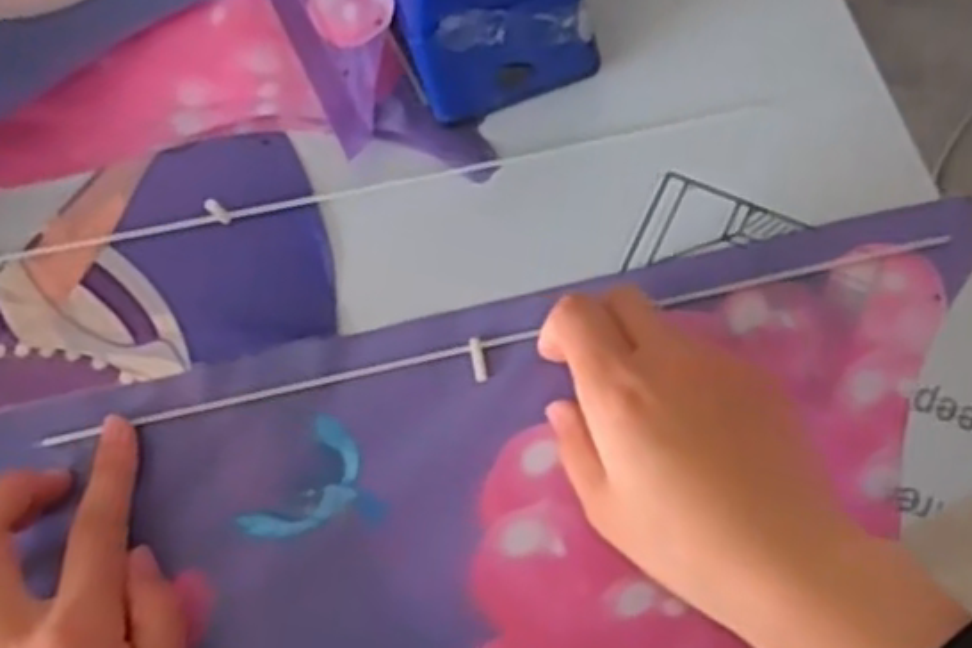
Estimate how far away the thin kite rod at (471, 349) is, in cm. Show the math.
Endpoints: (39, 445), (943, 243)
True size ≈ 35.8 cm
Apparent size = √((943 - 39)² + (445 - 243)²) = 926 px
Focal length ≈ 1120 px
Depth = focal length · true size / apparent size = 1120 · 35.8 / 926 = 43.3 cm
